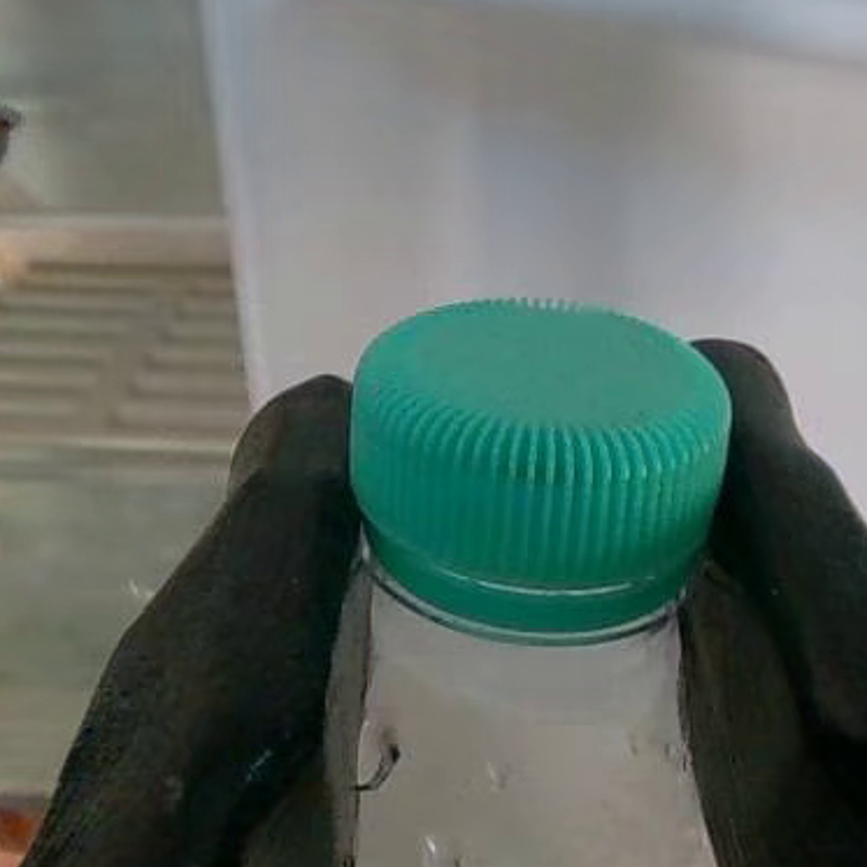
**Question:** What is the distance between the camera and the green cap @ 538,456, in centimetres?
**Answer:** Approximately 6.5 cm.

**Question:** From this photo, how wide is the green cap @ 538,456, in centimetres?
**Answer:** Approximately 2.9 cm.

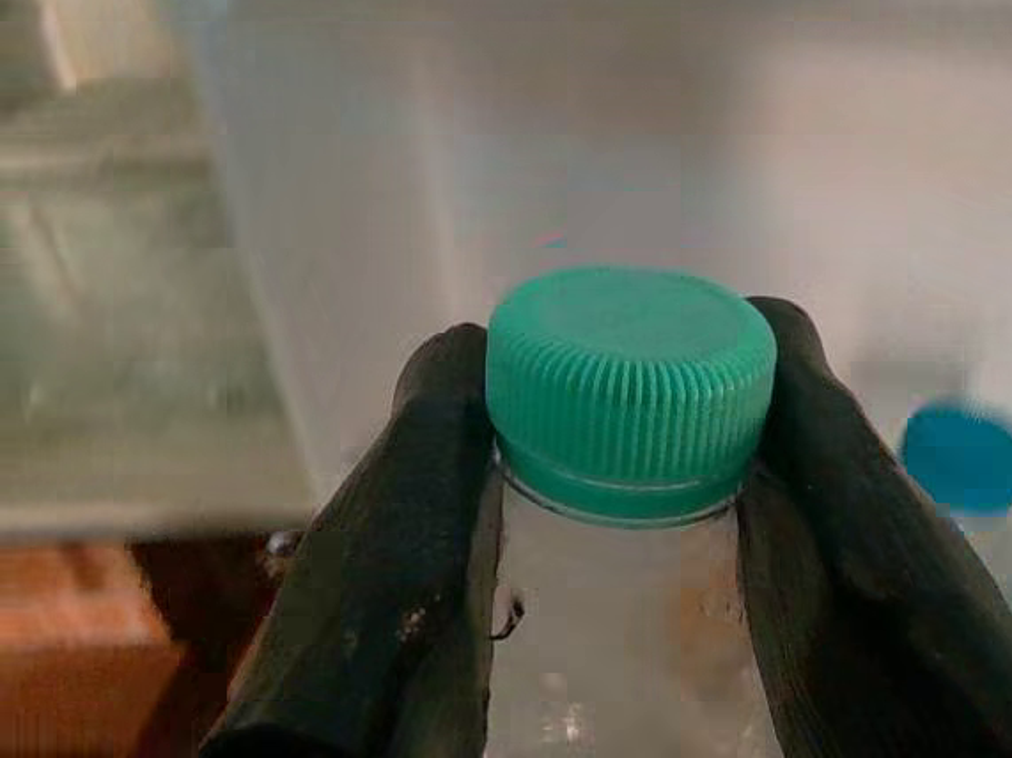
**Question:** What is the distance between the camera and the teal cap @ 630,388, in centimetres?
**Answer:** Approximately 6.6 cm.

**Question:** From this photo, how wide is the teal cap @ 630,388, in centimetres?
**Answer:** Approximately 2.9 cm.

